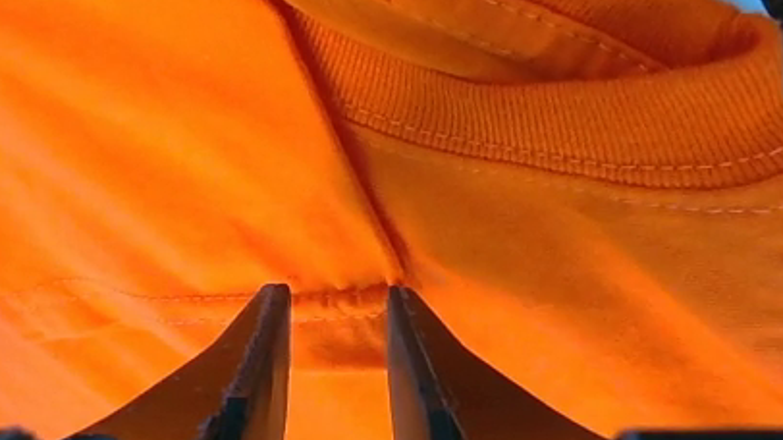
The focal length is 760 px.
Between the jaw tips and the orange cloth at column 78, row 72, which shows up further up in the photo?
the orange cloth at column 78, row 72
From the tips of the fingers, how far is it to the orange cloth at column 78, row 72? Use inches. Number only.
2.9
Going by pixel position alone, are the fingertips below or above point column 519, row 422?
above
